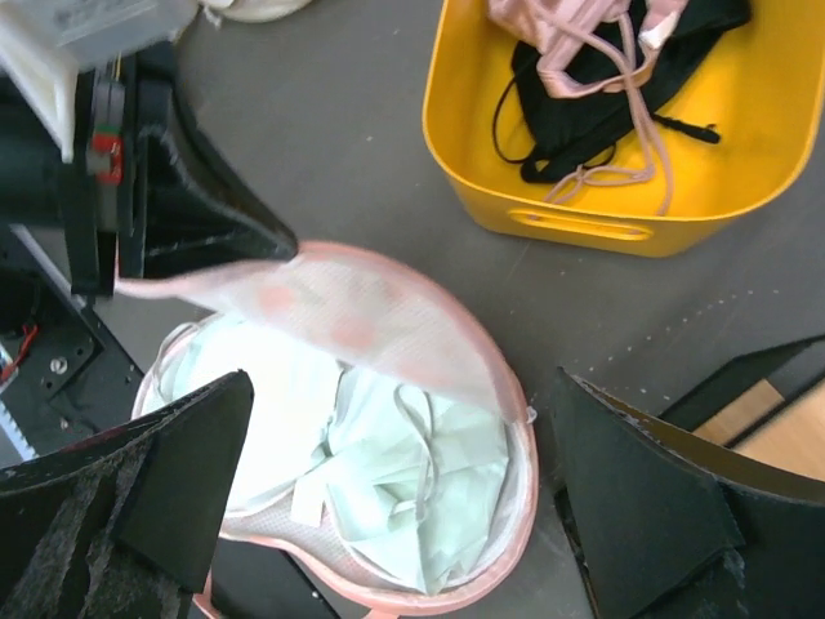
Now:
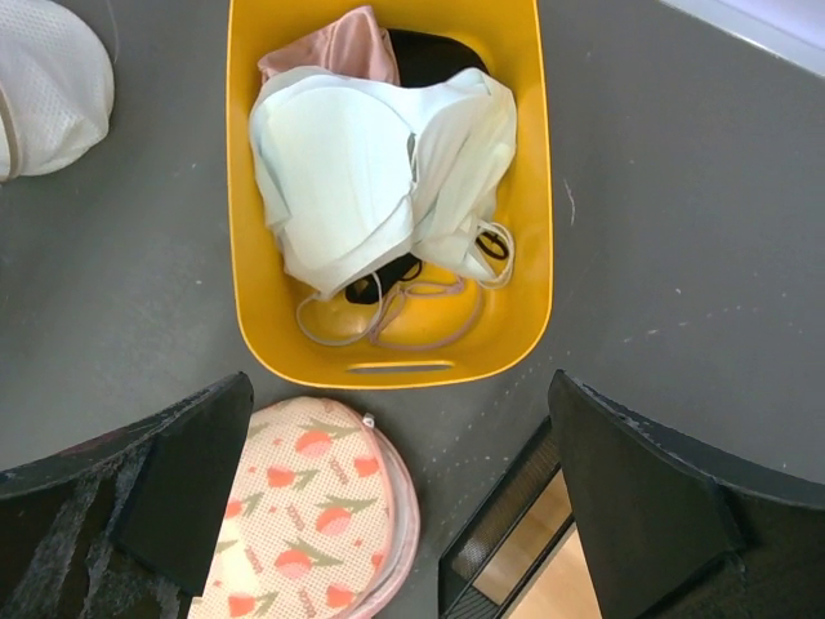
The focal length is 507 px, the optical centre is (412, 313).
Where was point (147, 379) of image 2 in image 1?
[294, 221]
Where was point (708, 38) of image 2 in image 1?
out of view
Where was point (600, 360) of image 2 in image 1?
[818, 308]
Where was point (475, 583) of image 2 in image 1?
hidden
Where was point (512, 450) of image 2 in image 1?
[677, 389]
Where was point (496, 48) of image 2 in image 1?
out of view
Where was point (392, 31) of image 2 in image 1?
out of view
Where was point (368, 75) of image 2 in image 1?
out of view
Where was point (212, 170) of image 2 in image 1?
[414, 37]
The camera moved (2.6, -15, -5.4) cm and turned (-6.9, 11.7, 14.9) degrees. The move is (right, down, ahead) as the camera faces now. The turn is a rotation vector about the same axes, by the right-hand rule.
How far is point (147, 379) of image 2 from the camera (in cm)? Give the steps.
In image 1: (294, 221)
Lens distortion: small
Corrected for the turn = (294, 221) rotated by (6.9, -11.7, -14.9) degrees = (143, 199)
Shift in y = 199 − 379 = -180 px
Pixels from centre = 199 − 313 = -114 px
Depth = (focal length × move down − pixels from centre × move ahead) ÷ shift = (507 × (-15) − (-114) × (-5.4)) ÷ (-180) = (-7605 − 615.6) ÷ (-180) = -8220.6 ÷ (-180) = 45.7 cm
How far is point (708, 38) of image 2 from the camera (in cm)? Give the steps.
In image 1: out of view, so can't triangulate
Depth ≈ 44.8 cm
